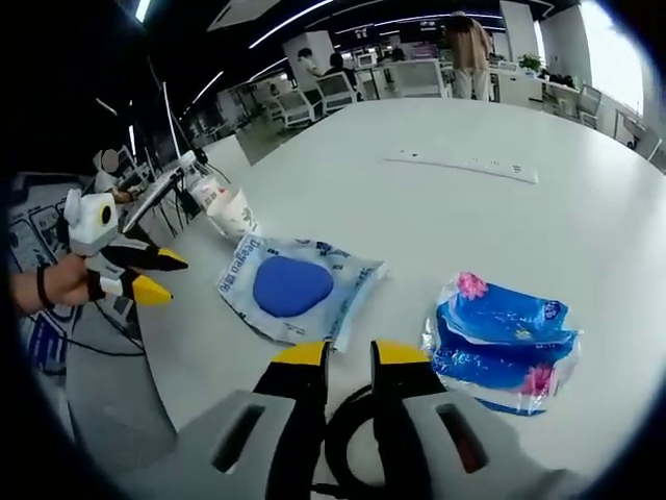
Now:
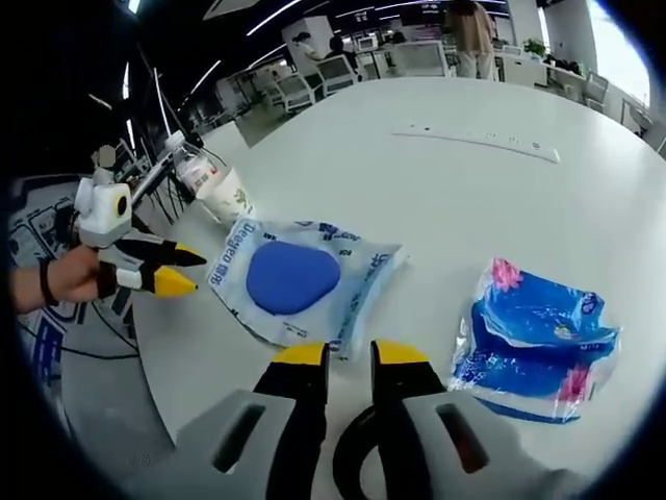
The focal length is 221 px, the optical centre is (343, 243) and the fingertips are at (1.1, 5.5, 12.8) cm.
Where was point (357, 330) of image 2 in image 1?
[345, 328]
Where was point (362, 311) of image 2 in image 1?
[349, 314]
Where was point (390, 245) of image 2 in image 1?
[375, 261]
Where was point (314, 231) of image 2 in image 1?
[312, 248]
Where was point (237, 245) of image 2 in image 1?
[244, 258]
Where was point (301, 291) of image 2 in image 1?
[299, 297]
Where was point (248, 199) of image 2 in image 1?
[253, 217]
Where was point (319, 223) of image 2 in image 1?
[316, 241]
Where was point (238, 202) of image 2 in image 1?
[245, 220]
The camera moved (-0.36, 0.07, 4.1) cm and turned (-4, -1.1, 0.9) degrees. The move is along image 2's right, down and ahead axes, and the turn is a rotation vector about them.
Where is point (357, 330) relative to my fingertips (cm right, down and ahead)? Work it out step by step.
Match in image 1: (345, 328)
Lens distortion: small
With the camera's turn undone = (345, 328) rotated by (4, 1.1, -0.9) degrees = (350, 311)
Parallax in y = 311 - 330 = -19 px
Pixels from centre = 311 - 243 = 68 px
Depth = (focal length * move down - pixels from centre * move ahead) / parallax = (221 * 0.07 - 68 * 4.1) / (-19) = (15.47 - 278.8) / (-19) = -263.33 / (-19) = 13.9 cm
Right of the camera: about 0.9 cm
Down from the camera: about 5.8 cm
From the fingertips = (right, down, depth) - fingertips = (0.9, 5.8, 13.9) - (1.1, 5.5, 12.8) = (-0.2, 0.3, 1.1) cm
Between the fingers? maybe
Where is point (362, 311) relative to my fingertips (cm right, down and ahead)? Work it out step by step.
Match in image 1: (349, 314)
Lens distortion: small
With the camera's turn undone = (349, 314) rotated by (4, 1.1, -0.9) degrees = (354, 297)
Parallax in y = 297 - 311 = -14 px
Pixels from centre = 297 - 243 = 54 px
Depth = (focal length * move down - pixels from centre * move ahead) / parallax = (221 * 0.07 - 54 * 4.1) / (-14) = (15.47 - 221.4) / (-14) = -205.93 / (-14) = 14.7 cm
Right of the camera: about 1.3 cm
Down from the camera: about 4.7 cm
From the fingertips = (right, down, depth) - fingertips = (1.3, 4.7, 14.7) - (1.1, 5.5, 12.8) = (0.2, -0.8, 1.9) cm
Between the fingers? no
